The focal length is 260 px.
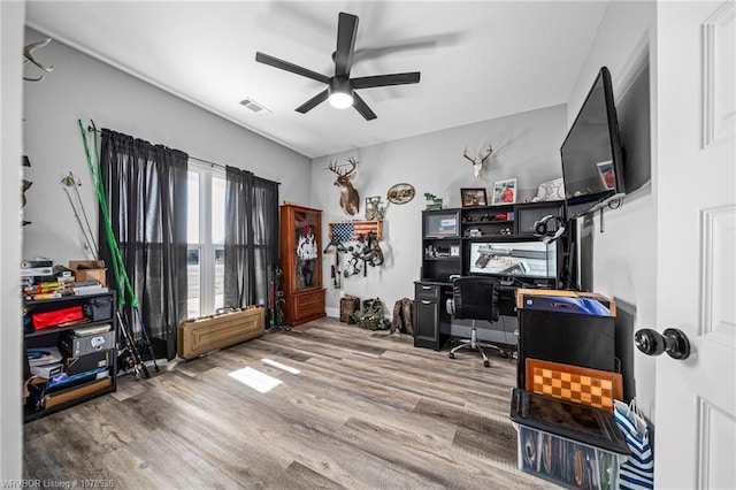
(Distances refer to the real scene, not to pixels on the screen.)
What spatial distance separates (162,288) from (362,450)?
2.54m

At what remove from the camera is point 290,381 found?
2332 mm

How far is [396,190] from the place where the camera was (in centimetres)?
400

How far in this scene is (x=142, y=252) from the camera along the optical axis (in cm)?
258

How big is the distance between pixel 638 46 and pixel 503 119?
198 cm

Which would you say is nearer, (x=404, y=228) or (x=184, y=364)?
(x=184, y=364)

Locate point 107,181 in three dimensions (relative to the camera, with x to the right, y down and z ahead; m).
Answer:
(-2.38, -0.58, 2.38)

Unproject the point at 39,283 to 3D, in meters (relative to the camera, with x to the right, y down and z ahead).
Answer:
(-2.35, 0.28, 1.87)

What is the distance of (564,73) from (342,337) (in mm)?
3788

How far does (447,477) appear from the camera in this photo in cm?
137

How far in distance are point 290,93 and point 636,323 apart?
338 centimetres

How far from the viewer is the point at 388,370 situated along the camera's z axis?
254 centimetres

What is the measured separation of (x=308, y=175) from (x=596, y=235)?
4.15 metres

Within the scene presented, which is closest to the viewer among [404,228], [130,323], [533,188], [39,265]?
[39,265]

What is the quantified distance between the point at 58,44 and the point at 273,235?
263 cm

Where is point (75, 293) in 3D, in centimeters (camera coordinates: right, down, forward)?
(-220, 37, 196)

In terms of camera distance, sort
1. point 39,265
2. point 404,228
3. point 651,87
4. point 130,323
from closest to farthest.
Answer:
point 651,87, point 39,265, point 130,323, point 404,228

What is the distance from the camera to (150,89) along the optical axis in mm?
2689

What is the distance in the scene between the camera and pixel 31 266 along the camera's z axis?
183 centimetres

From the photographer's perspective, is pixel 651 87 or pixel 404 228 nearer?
pixel 651 87

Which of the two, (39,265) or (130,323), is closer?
(39,265)

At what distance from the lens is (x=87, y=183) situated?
2.29m

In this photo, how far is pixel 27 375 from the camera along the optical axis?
5.80ft
